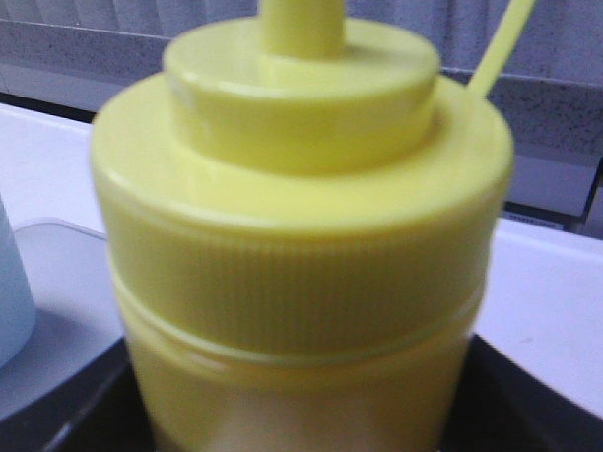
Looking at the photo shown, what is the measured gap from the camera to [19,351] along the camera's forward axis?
8.08 inches

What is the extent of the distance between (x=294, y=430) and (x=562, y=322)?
228mm

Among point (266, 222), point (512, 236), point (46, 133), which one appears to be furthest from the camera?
point (46, 133)

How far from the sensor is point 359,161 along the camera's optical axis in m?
0.061

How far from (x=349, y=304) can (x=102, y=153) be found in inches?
1.46

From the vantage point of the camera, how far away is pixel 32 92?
520mm

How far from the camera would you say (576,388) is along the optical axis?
221 millimetres

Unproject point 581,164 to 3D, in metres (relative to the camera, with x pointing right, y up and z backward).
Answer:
(0.167, 0.037, -0.293)

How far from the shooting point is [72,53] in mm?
441

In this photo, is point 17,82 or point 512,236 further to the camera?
point 17,82

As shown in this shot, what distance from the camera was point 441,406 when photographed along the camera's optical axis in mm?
80

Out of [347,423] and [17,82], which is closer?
[347,423]

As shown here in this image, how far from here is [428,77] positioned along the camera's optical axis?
0.210ft

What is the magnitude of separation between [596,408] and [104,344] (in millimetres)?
212

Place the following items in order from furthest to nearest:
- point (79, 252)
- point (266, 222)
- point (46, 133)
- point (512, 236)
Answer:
point (46, 133) → point (512, 236) → point (79, 252) → point (266, 222)

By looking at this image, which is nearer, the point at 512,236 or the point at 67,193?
the point at 512,236

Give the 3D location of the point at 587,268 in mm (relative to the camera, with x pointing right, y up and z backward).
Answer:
(164, -24, -283)

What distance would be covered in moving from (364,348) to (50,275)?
0.227 m

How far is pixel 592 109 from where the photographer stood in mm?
259

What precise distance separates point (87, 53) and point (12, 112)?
0.156 meters

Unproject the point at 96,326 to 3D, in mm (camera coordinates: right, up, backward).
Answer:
(-91, -45, -218)

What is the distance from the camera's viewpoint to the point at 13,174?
1.353 ft
